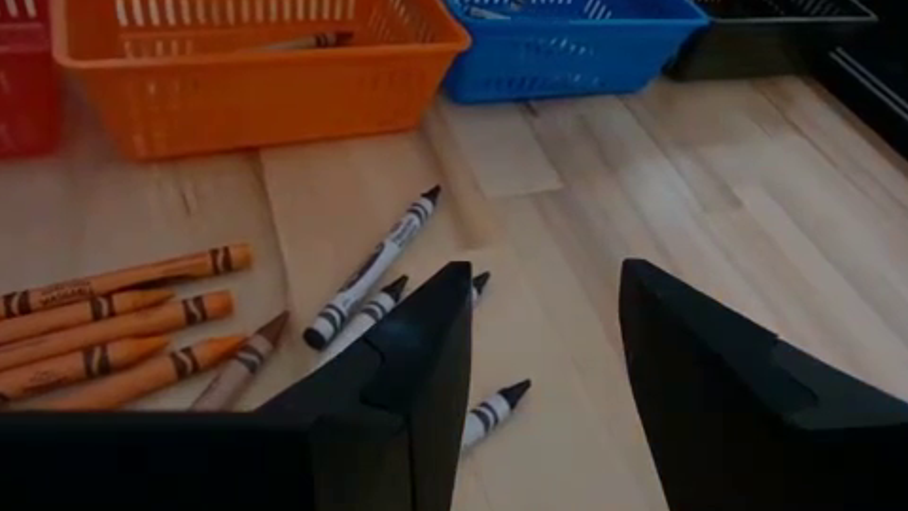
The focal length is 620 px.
Suppose a robot must pull the blue basket near x=604, y=25, not push it, so it lines up with the image centre. Which side of the blue basket near x=604, y=25 should the gripper hold, right or left? Format: JSON

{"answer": "left"}

Should the operator aim the camera further right or left to frame the blue basket near x=604, y=25 in the middle? Format: JSON

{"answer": "right"}

